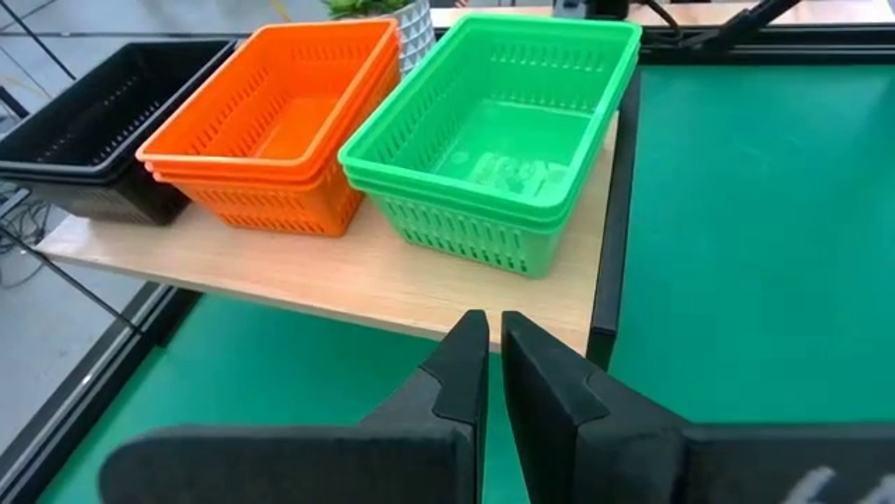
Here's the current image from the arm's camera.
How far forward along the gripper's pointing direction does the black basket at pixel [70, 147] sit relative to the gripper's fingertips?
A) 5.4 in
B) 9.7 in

B)

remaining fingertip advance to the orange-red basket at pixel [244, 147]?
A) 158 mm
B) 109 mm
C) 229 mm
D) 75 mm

C)

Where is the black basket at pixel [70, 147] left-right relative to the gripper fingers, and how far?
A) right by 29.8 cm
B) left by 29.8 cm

B)

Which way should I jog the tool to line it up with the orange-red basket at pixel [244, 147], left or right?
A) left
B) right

A)

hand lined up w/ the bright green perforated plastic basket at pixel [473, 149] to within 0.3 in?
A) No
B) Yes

A)

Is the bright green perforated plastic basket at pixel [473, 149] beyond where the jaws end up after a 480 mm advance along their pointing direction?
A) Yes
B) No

B)

